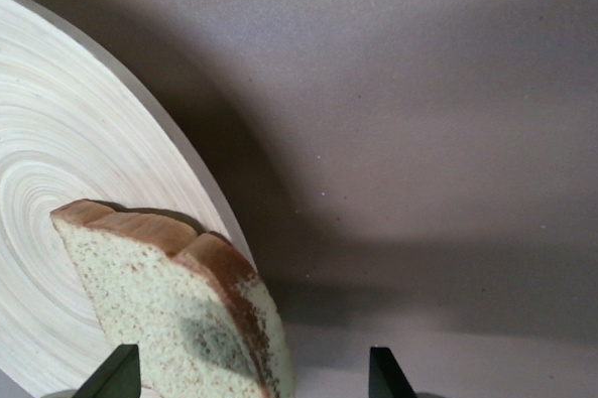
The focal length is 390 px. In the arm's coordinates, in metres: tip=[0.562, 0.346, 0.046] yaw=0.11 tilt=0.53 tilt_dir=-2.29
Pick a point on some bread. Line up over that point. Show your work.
Bread: at (174, 291)
Spot straight below the gripper: (258, 355)
Offset right in the image ≈ -0.032 m
Offset up in the image ≈ 0.029 m
Image right, in the arm's axes = (cos(yaw), sin(yaw)) = (cos(0.11), sin(0.11)) = (0.994, 0.110)
Image up, in the arm's axes = (-sin(yaw), cos(yaw)) = (-0.110, 0.994)
Move = offset right * image right + offset up * image up = -0.032 * (0.994, 0.110) + 0.029 * (-0.110, 0.994) = (-0.035, 0.025) m
New position = tip + move = (0.562, 0.346) + (-0.035, 0.025) = (0.527, 0.371) m
Length of the move = sqrt((-0.035)^2 + 0.025^2) = 0.043 m
Already lined up (within 0.02 m)? 0.043 >= 0.02, so no
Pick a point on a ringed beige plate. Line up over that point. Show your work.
Ringed beige plate: at (61, 126)
Spot straight below the gripper: (258, 355)
Offset right in the image ≈ -0.114 m
Offset up in the image ≈ 0.081 m
Image right, in the arm's axes = (cos(yaw), sin(yaw)) = (cos(0.11), sin(0.11)) = (0.994, 0.110)
Image up, in the arm's axes = (-sin(yaw), cos(yaw)) = (-0.110, 0.994)
Move = offset right * image right + offset up * image up = -0.114 * (0.994, 0.110) + 0.081 * (-0.110, 0.994) = (-0.122, 0.068) m
New position = tip + move = (0.562, 0.346) + (-0.122, 0.068) = (0.440, 0.414) m
Length of the move = sqrt((-0.122)^2 + 0.068^2) = 0.140 m
Already lined up (within 0.02 m)? 0.140 >= 0.02, so no
